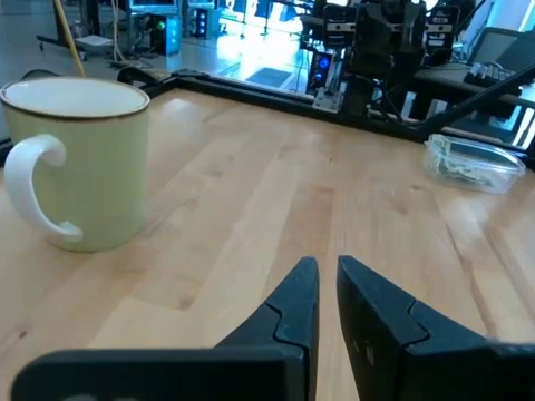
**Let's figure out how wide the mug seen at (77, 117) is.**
Around 3.9 in

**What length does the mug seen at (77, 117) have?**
Around 5.6 in

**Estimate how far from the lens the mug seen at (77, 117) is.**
Around 9.3 in

